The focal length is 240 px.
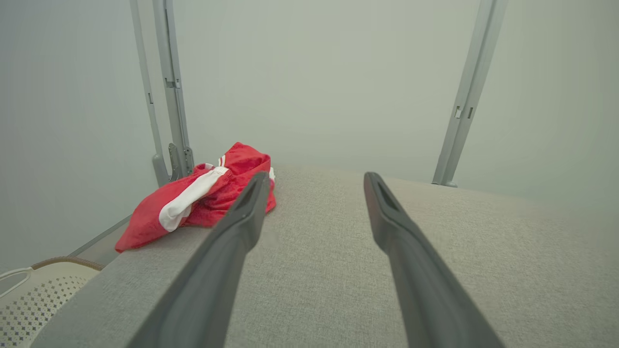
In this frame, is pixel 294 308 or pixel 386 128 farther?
pixel 386 128

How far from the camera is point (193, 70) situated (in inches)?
34.18

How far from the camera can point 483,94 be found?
0.708 m

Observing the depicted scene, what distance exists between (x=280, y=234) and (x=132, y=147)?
71.9 cm

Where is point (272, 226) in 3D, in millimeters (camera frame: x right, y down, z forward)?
(-56, 90, 351)

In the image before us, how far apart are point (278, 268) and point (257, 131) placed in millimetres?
691

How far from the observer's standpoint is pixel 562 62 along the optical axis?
629mm

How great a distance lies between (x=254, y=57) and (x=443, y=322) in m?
0.883

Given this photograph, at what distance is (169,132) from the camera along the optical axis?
0.965 meters

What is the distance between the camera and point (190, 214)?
351 millimetres

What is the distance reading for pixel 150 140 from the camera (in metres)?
0.844

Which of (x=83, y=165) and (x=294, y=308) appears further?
(x=83, y=165)

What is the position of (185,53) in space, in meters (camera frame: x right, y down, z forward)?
(-0.453, -0.412, 0.851)

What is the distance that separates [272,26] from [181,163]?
26.31 inches

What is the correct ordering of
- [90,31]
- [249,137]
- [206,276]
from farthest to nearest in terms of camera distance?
1. [249,137]
2. [90,31]
3. [206,276]

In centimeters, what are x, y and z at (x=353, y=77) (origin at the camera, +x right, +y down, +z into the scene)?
(14.2, -28.7, 76.1)

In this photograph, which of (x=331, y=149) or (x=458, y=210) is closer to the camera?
(x=458, y=210)

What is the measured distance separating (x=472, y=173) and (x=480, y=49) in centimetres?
39.0

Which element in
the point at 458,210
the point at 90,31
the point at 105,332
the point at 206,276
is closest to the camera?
the point at 206,276

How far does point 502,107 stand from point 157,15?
116.0 centimetres

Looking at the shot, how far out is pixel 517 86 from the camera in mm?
678

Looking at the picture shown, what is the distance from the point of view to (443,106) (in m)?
0.736

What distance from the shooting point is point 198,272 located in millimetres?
60
